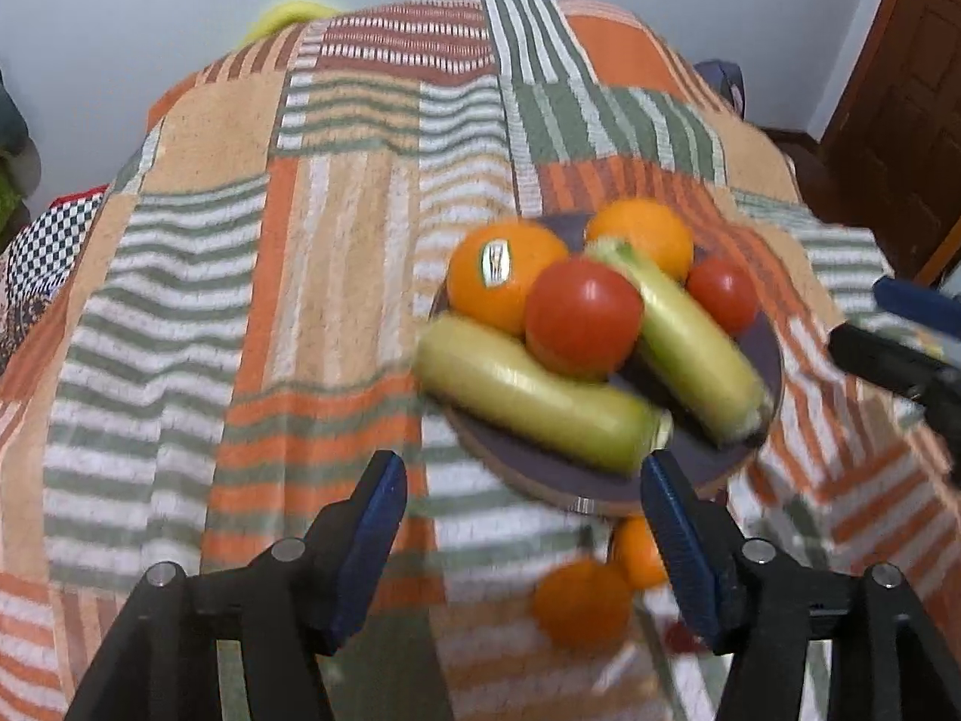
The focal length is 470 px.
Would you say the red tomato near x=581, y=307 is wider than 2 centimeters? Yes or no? Yes.
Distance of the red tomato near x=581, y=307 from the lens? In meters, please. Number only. 0.17
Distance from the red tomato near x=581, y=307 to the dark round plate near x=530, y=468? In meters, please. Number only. 0.07
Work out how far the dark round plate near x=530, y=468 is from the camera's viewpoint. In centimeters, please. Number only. 20
